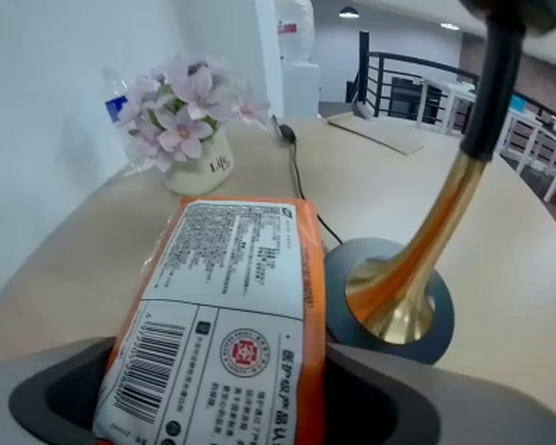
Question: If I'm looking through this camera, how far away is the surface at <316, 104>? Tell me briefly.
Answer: Approximately 55.2 inches.

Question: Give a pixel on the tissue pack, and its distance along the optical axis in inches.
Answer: <222, 361>, 2.5 inches

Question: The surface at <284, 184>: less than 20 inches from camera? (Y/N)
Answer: Y

